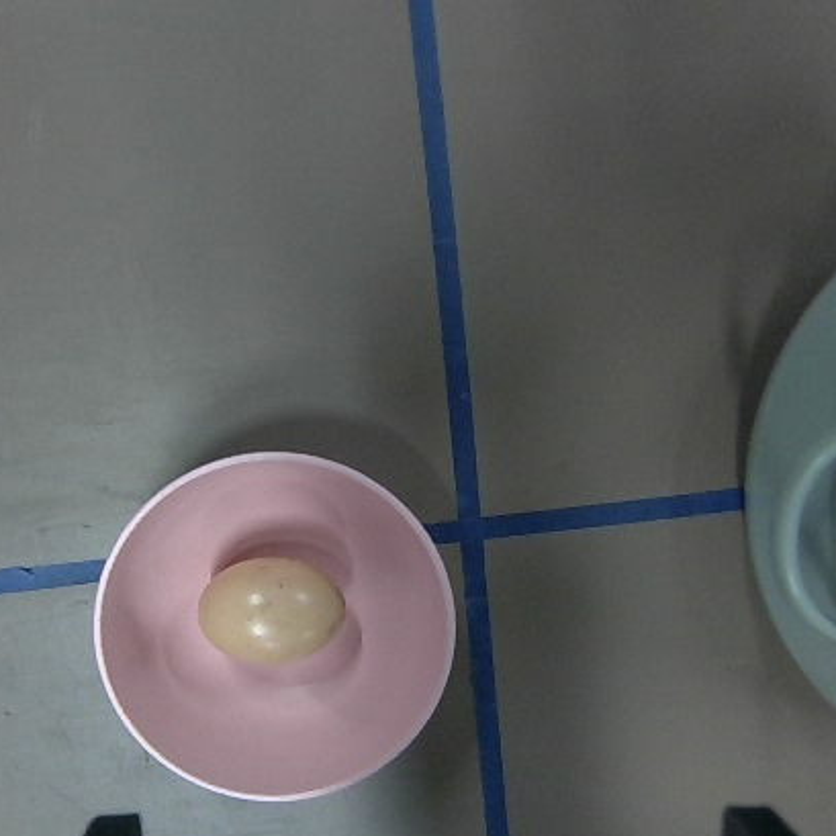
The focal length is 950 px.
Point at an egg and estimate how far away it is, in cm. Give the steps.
Location: (274, 614)
Edge pixels: (199, 611), (344, 611)
Span in the image = 344 - 199 = 145 px
Real span ≈ 5.6 cm
Distance from the camera = focal length · real span / span in the image = 950 · 5.6 / 145 = 36.7 cm
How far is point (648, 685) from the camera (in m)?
0.42
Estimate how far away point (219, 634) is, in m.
0.36
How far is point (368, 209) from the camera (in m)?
0.39
